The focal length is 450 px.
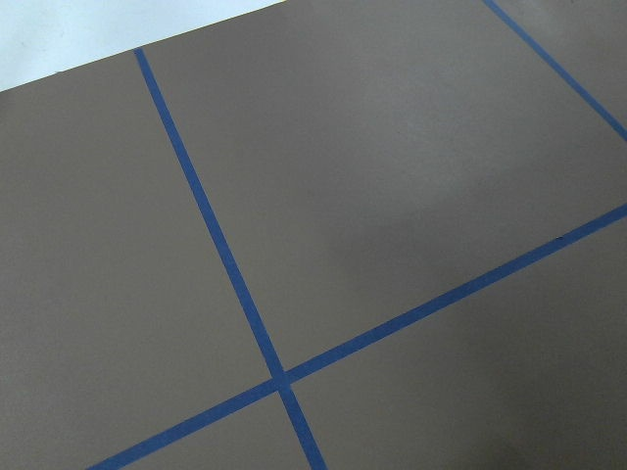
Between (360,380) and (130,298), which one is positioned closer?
(360,380)

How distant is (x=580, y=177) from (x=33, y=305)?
492mm

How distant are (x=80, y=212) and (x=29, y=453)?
0.647 feet

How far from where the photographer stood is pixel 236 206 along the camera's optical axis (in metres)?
0.411

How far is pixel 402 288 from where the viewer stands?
37.4 centimetres

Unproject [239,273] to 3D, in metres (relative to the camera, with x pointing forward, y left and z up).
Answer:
(0.381, 0.062, -0.031)

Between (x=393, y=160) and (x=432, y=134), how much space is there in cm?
5.1

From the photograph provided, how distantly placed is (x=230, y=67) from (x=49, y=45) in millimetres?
354

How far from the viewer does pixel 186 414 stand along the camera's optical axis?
330mm

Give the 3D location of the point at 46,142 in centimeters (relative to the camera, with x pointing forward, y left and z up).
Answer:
(44.7, 26.3, 9.3)

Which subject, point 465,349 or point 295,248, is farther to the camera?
point 295,248

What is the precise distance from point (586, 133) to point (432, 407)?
0.314 m

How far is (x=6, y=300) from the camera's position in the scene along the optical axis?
0.371 metres

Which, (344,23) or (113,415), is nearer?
(113,415)

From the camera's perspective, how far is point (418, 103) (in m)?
0.467

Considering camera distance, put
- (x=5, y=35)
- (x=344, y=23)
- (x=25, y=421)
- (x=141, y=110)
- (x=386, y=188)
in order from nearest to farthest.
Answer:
(x=25, y=421) < (x=386, y=188) < (x=141, y=110) < (x=344, y=23) < (x=5, y=35)

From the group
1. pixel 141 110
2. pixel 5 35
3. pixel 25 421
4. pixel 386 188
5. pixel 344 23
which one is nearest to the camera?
pixel 25 421

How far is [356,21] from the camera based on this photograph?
1.723 ft

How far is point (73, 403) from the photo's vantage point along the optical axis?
33.4cm

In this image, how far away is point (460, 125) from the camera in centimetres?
45.3

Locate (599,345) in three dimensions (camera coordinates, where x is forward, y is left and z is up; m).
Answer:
(0.351, -0.221, -0.084)

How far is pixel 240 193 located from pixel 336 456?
9.19 inches

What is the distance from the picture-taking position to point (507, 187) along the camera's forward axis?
41.9 centimetres
